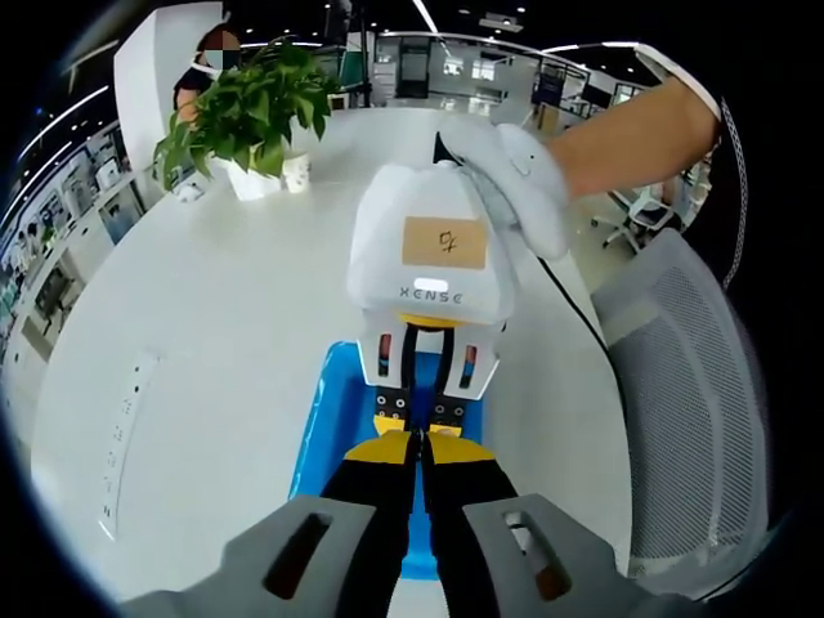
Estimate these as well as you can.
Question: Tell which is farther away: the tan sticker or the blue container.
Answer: Looks like the blue container.

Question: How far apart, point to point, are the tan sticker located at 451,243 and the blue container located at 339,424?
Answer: Estimated: 7.5 inches.

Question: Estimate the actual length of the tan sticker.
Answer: Roughly 1.0 inches at its longest.

